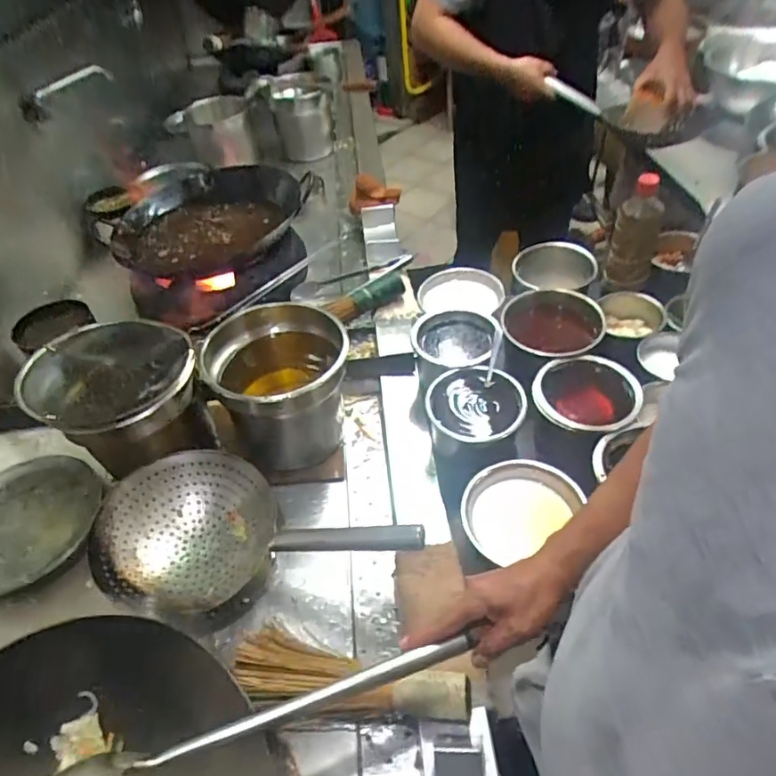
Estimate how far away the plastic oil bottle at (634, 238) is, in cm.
101.4
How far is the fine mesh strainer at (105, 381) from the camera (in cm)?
84.2
